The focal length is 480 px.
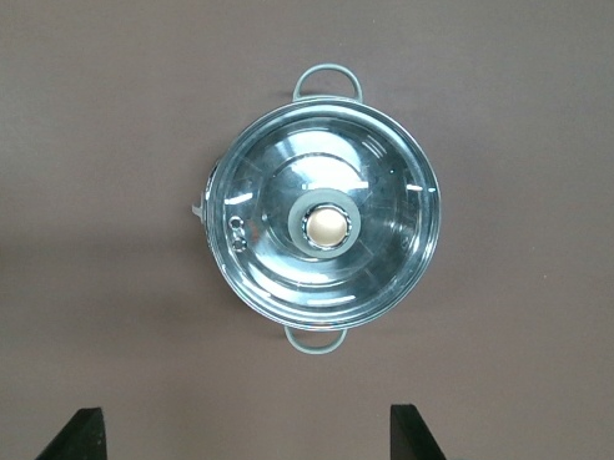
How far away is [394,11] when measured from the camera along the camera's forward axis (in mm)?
596

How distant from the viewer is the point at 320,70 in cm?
60.4

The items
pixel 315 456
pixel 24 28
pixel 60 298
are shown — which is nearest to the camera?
pixel 24 28

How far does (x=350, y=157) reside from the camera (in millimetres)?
585

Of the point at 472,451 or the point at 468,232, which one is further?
the point at 472,451

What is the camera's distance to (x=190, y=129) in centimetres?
60.8

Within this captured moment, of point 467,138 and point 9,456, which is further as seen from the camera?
point 9,456

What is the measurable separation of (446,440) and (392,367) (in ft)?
0.451

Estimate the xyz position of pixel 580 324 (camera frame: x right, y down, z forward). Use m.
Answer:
(0.370, 0.129, 0.667)

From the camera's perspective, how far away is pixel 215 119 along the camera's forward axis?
0.607 metres

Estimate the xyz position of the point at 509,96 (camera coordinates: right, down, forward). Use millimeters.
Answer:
(252, -166, 617)

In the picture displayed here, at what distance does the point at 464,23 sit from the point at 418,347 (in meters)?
0.419

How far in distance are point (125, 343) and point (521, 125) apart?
23.38 inches

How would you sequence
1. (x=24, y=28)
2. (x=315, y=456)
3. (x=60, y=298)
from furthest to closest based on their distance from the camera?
(x=315, y=456)
(x=60, y=298)
(x=24, y=28)

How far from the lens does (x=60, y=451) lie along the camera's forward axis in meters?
0.117

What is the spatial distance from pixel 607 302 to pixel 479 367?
189mm

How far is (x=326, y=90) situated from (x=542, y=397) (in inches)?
20.21

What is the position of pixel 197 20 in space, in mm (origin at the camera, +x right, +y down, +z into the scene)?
(-134, -257, 588)

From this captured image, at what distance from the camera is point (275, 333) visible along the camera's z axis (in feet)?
2.145

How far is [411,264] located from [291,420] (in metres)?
0.303

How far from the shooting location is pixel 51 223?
2.029 ft

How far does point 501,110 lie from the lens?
2.031 ft
